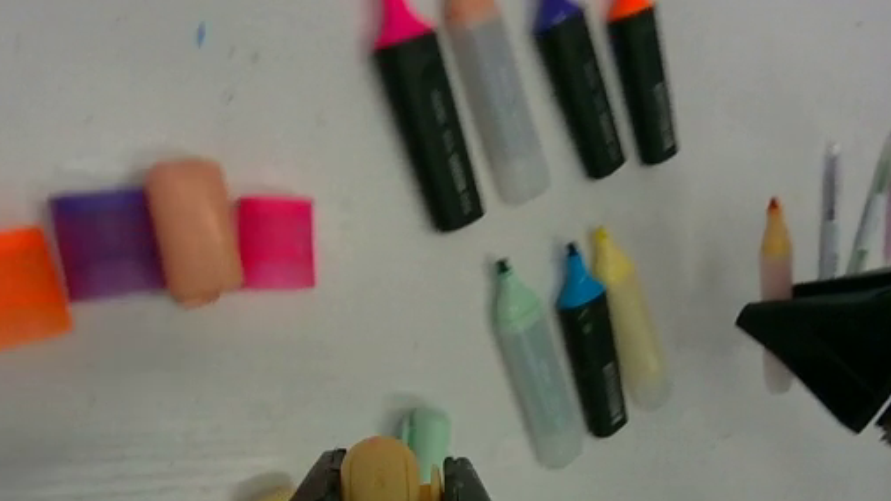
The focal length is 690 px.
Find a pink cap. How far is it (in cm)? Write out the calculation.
Location: (276, 243)
Opposite edges: (273, 197), (277, 288)
Apparent size = √((277 − 273)² + (288 − 197)²) = 91 px
Physical size ≈ 3.0 cm
Depth = focal length × physical size / apparent size = 690 × 3.0 / 91 = 22.7 cm
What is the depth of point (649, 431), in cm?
37.9
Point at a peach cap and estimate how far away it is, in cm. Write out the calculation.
Location: (194, 231)
Opposite edges: (180, 159), (212, 301)
Apparent size = √((212 − 180)² + (301 − 159)²) = 146 px
Physical size ≈ 4.3 cm
Depth = focal length × physical size / apparent size = 690 × 4.3 / 146 = 20.3 cm
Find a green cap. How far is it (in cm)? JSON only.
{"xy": [424, 436], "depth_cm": 26.4}
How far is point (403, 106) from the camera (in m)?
0.253
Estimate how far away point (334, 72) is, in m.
0.245
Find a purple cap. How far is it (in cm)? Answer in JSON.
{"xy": [101, 243], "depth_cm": 19.5}
